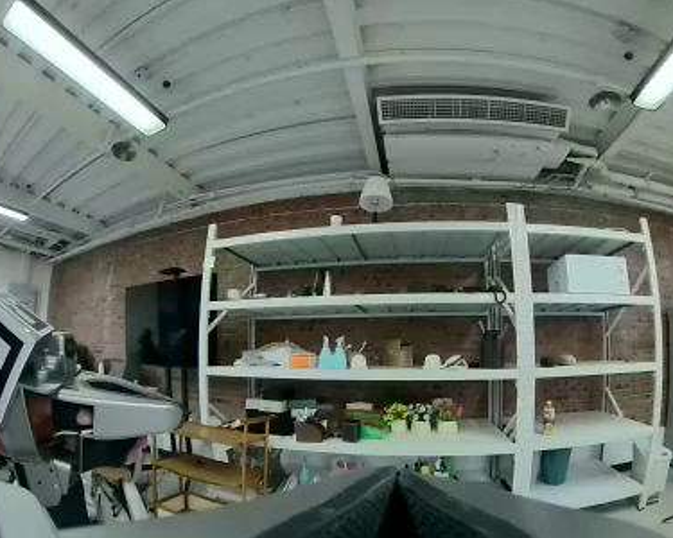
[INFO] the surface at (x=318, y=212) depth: 2.5 metres
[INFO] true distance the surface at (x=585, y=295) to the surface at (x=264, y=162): 2.8 metres
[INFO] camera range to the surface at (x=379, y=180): 1.7 metres
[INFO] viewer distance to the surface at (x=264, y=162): 2.7 metres
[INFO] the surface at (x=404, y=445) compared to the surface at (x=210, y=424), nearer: the surface at (x=404, y=445)
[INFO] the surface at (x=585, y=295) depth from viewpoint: 1.1 metres
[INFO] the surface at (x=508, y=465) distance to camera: 1.4 metres
